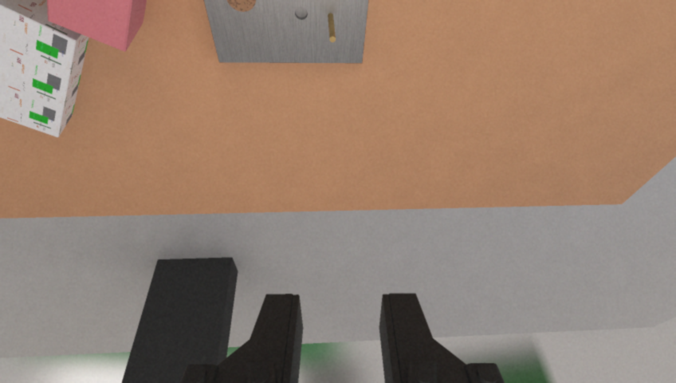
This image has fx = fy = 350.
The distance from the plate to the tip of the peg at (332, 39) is 1.9 inches.
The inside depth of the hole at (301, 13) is 0.2 inches.
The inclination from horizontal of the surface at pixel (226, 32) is 0°.
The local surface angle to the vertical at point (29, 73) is 90°.
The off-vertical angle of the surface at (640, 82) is 90°.
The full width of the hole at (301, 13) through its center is 0.5 inches.
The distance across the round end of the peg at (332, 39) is 0.2 inches.
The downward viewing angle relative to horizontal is 38°.
